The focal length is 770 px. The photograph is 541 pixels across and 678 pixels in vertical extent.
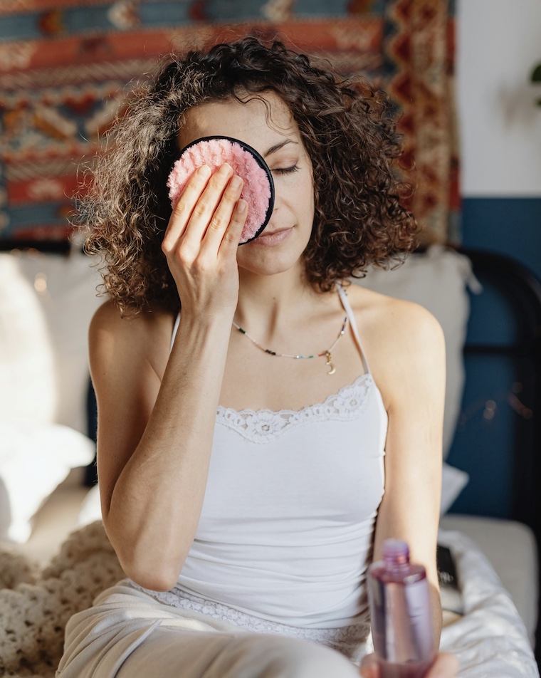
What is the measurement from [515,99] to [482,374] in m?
0.80

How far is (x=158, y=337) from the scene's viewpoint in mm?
1349

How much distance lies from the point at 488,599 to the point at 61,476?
1147 millimetres

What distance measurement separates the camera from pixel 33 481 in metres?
2.01

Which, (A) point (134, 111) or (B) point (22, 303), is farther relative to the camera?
(B) point (22, 303)

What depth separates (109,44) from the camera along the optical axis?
2438mm

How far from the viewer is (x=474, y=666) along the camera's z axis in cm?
132

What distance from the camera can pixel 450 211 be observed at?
2.20 meters

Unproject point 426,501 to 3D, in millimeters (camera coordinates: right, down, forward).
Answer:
(261, 271, 1290)

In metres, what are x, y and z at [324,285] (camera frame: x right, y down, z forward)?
(0.10, -0.10, 1.46)

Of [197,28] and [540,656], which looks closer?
[540,656]

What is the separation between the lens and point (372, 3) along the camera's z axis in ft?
7.27

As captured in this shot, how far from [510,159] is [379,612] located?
1.72 m

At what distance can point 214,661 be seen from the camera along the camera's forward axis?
930 millimetres

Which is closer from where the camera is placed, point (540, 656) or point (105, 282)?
point (105, 282)

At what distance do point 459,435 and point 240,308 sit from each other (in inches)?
45.7

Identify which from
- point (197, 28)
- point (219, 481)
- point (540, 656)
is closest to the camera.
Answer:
point (219, 481)

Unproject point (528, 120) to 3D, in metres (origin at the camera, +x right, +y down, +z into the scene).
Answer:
(0.73, -0.61, 2.18)

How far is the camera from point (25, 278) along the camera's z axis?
2404mm

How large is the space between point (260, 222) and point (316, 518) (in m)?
0.49

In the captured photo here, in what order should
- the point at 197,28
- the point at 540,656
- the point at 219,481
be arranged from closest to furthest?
the point at 219,481 → the point at 540,656 → the point at 197,28

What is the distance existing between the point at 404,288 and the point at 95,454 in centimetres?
98

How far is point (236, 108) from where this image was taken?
1229 millimetres
